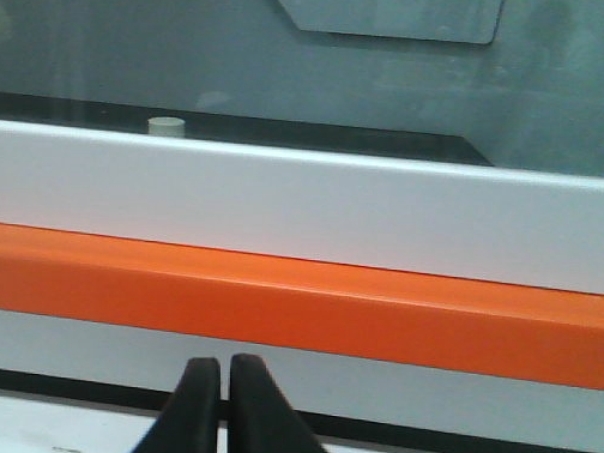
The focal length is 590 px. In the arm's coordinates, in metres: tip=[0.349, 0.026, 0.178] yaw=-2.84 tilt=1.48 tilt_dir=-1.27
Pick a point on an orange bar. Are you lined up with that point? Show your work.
Orange bar: at (526, 332)
Where the gripper would land if it went straight down: below the picture
Offset right in the picture ~ 0.097 m
Offset up in the picture ~ 0.064 m
Picture right, in the arm's axes = (cos(yaw), sin(yaw)) = (cos(-2.84), sin(-2.84)) = (-0.955, -0.297)
Picture up, in the arm's axes = (-sin(yaw), cos(yaw)) = (0.297, -0.955)
Move = offset right * picture right + offset up * picture up = 0.097 * (-0.955, -0.297) + 0.064 * (0.297, -0.955) = (-0.074, -0.090) m
New position = tip + move = (0.349, 0.026) + (-0.074, -0.090) = (0.275, -0.064) m
Length of the move = sqrt((-0.074)**2 + (-0.090)**2) = 0.117 m
Lined up (within 0.02 m)? 0.117 >= 0.02, so no
